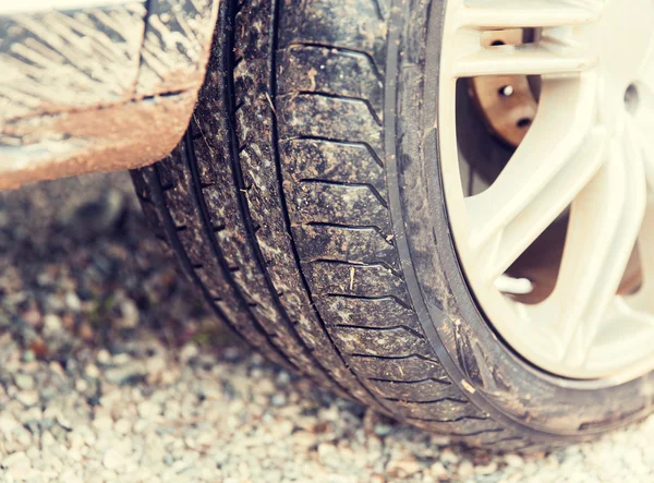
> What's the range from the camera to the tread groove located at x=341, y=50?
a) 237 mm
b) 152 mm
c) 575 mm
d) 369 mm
c
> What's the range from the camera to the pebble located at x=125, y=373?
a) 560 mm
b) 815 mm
b
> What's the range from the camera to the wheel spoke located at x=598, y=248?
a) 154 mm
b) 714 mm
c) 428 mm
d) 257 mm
b
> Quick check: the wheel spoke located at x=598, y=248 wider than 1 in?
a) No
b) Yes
b
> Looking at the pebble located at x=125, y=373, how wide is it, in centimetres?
1.9 cm
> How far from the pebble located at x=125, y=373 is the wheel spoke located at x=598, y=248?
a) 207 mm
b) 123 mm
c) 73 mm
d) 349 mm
d
